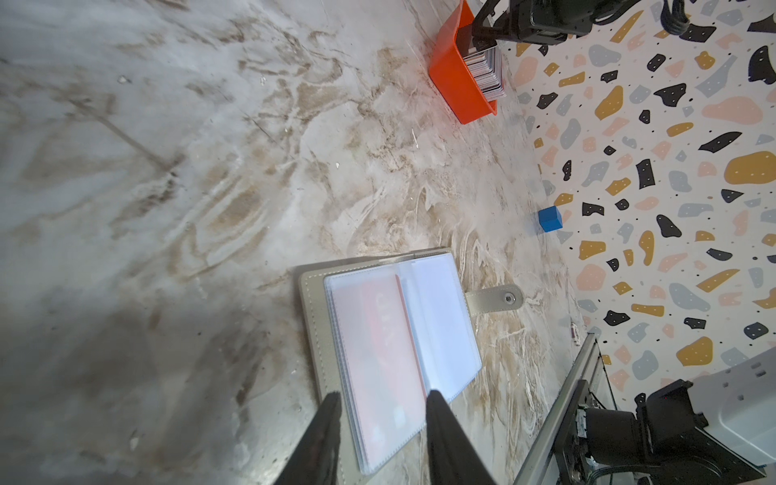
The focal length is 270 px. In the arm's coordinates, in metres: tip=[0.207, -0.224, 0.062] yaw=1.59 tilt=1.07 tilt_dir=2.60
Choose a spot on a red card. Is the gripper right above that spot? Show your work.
Red card: at (378, 336)
Going straight down, the gripper lands at: (300, 402)
Error right in the picture ≈ 0.043 m
Error up in the picture ≈ 0.030 m
Picture right, in the arm's axes = (cos(yaw), sin(yaw)) = (cos(1.59), sin(1.59)) = (-0.019, 1.000)
Picture up, in the arm's axes = (-sin(yaw), cos(yaw)) = (-1.000, -0.019)
Move = error right × picture right + error up × picture up = 0.043 × (-0.019, 1.000) + 0.030 × (-1.000, -0.019) = (-0.031, 0.042) m
Target = tip + move = (0.207, -0.224) + (-0.031, 0.042) = (0.176, -0.182) m
Length of the move = √((-0.031)² + 0.042²) = 0.052 m
Lined up (within 0.02 m)? 0.052 ≥ 0.02, so no
